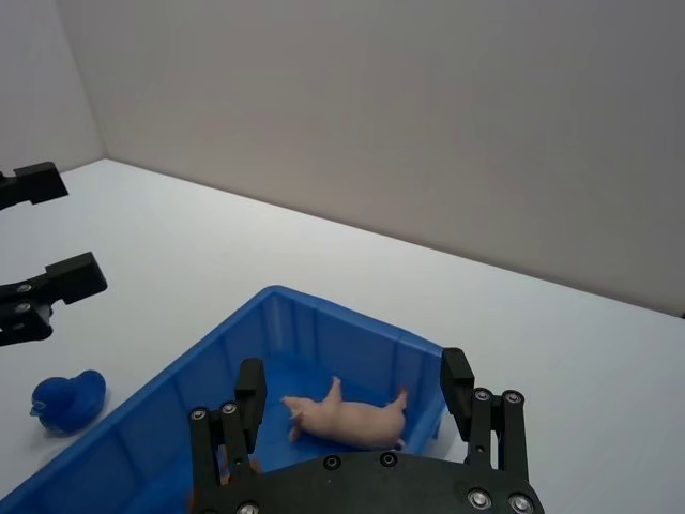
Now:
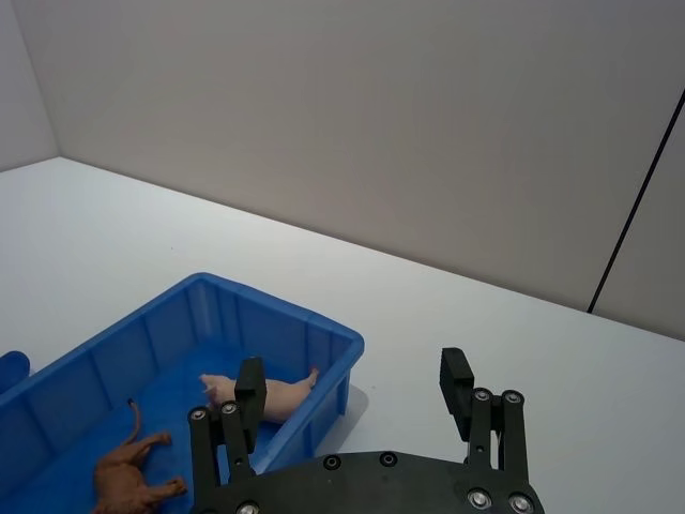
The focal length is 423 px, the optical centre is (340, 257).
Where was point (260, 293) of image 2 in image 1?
[342, 309]
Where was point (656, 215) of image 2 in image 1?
out of view
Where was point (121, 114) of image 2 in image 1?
[169, 115]
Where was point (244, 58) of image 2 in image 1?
[301, 53]
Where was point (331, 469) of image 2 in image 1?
on the gripper
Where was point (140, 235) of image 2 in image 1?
[196, 240]
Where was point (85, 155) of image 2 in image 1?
[132, 158]
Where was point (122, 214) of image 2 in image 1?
[175, 218]
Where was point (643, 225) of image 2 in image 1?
out of view
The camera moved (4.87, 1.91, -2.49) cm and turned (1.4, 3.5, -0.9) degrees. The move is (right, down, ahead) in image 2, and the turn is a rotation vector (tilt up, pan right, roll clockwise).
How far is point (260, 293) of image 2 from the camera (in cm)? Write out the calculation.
Match in image 1: (342, 309)
Lens distortion: small
Corrected for the turn = (342, 309) rotated by (-1.4, -3.5, 0.9) degrees = (315, 319)
Disparity in x = 315 - 260 = 55 px
Pixels from centre = 315 - 340 = -25 px
Depth = (focal length × move right - pixels from centre × move ahead) / disparity = (423 × 4.87 - (-25) × (-2.49)) / 55 = (2060.01 - 62.25) / 55 = 1997.76 / 55 = 36.3 cm
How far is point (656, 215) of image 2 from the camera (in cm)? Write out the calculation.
Match in image 1: out of view, so can't triangulate
Depth ≈ 40.2 cm
